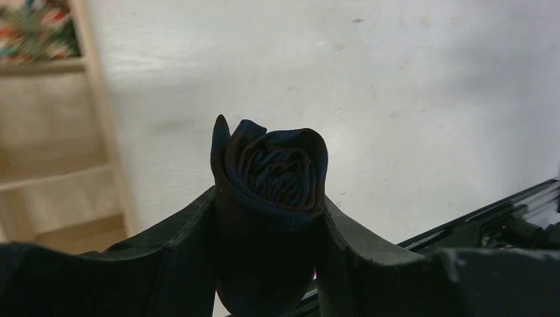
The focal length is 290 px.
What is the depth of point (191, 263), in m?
0.09
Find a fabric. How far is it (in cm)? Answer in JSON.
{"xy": [269, 165], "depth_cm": 11.5}
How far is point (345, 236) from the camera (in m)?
0.08
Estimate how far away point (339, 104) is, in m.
0.37
